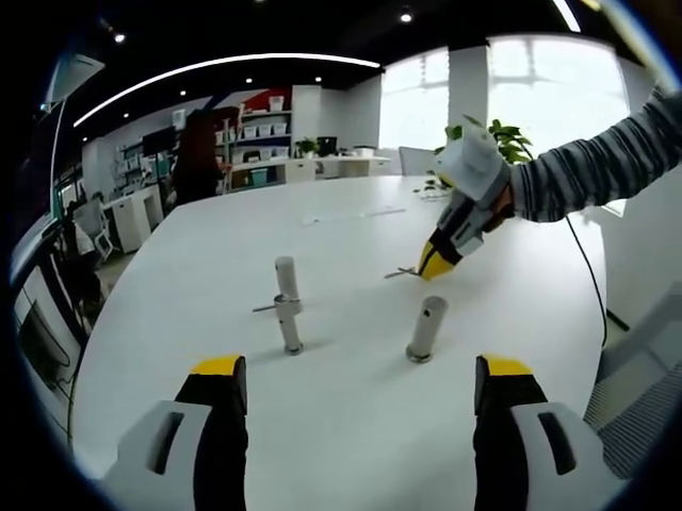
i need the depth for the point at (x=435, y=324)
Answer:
17 cm
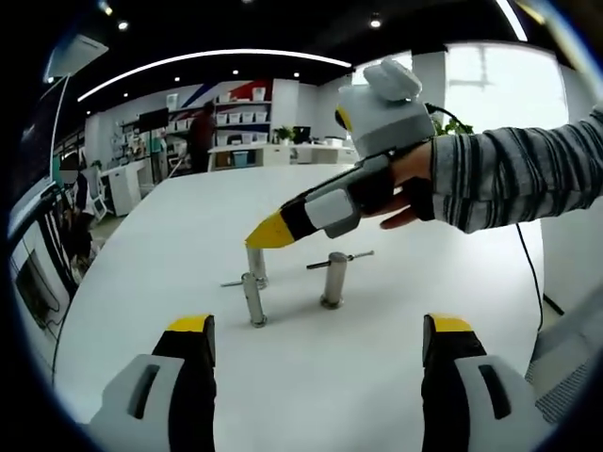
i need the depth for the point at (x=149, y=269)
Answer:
23 cm
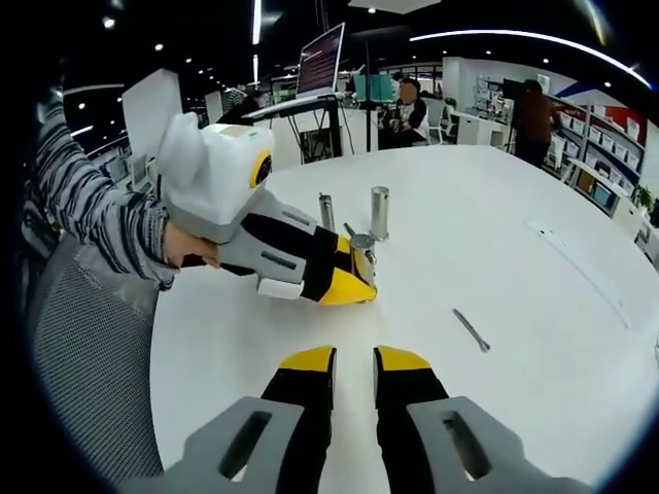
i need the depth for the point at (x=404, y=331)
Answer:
17 cm
